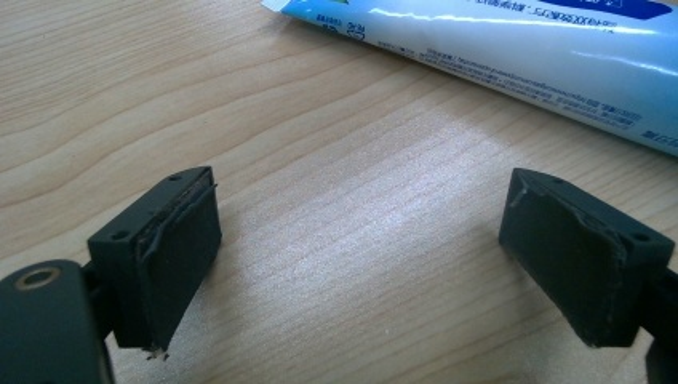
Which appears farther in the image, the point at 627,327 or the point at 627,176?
the point at 627,176

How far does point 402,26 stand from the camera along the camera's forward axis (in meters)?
0.12

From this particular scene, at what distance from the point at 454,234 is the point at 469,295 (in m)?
0.02

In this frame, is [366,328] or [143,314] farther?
[366,328]

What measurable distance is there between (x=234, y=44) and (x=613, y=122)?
5.27 inches

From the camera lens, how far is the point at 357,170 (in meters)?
0.11

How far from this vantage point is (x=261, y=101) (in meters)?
0.12

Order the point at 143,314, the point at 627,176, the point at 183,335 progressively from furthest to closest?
the point at 627,176 > the point at 183,335 > the point at 143,314

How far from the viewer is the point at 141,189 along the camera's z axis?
0.11 meters

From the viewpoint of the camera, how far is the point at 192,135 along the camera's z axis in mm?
117

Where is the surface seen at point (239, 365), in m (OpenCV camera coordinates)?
(-0.026, 0.045, 0.090)

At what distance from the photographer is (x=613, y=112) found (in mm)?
105

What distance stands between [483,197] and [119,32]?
15.0cm

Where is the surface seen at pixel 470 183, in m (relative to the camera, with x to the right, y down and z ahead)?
(0.043, -0.003, 0.112)

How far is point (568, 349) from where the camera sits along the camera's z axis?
93 mm

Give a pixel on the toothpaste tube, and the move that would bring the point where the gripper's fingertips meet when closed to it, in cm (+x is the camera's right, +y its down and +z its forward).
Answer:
[514,55], offset (4.5, -4.5, -0.4)

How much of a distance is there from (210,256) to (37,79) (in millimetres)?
101

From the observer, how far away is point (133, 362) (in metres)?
0.09
